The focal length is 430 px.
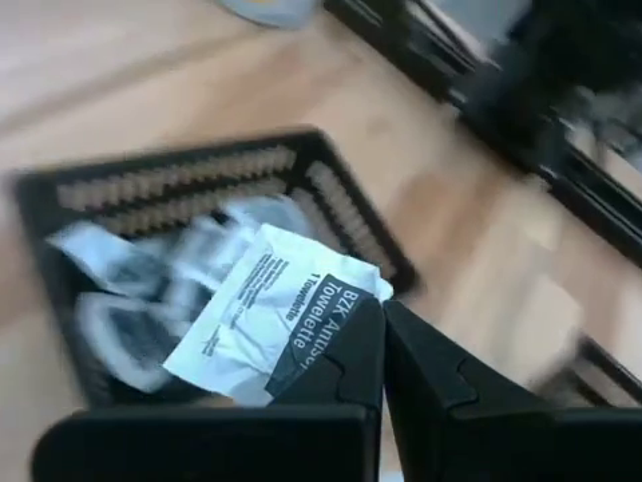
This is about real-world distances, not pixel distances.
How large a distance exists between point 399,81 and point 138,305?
0.326 meters

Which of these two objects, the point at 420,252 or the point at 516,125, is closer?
the point at 420,252

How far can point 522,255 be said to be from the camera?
34.8 cm

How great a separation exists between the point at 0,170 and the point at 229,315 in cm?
18.9

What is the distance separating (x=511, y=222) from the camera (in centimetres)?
36.6

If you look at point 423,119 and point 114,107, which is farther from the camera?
point 423,119

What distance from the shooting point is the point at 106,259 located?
0.670 feet

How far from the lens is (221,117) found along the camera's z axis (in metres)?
0.309

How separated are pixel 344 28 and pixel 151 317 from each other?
1.158 ft

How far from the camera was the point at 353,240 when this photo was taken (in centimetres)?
24.6

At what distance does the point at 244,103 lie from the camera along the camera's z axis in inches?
12.73

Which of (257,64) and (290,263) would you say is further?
(257,64)

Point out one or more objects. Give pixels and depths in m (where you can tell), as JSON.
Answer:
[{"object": "white sachet", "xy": [266, 322], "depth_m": 0.115}, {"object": "black mesh tray", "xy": [74, 201]}]

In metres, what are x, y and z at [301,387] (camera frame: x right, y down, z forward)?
(-0.003, 0.021, 0.063)

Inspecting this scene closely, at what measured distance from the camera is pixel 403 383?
0.260 feet

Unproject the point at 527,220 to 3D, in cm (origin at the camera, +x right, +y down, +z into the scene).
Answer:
(18.5, -1.9, 37.7)

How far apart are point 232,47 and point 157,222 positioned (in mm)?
191

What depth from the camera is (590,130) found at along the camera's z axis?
47.3 cm
